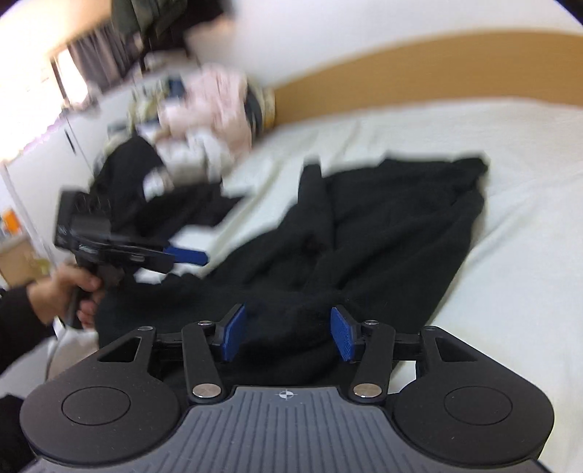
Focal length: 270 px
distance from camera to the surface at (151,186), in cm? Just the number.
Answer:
59.0
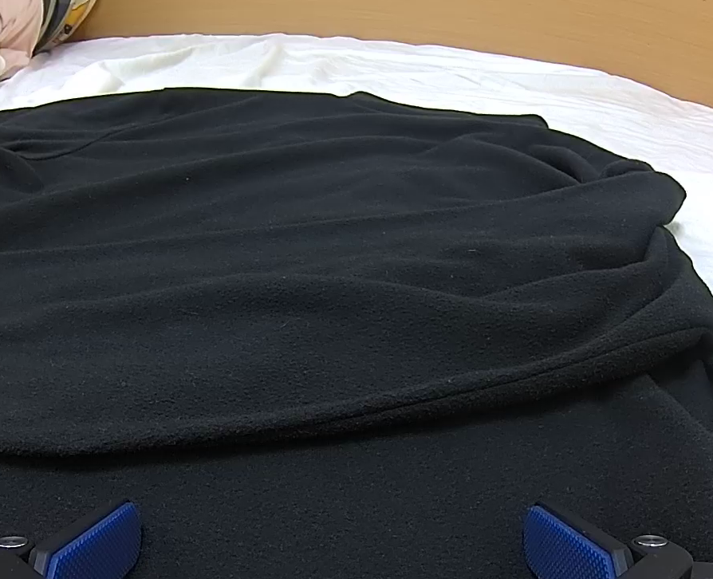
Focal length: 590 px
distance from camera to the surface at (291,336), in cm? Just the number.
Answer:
22.5
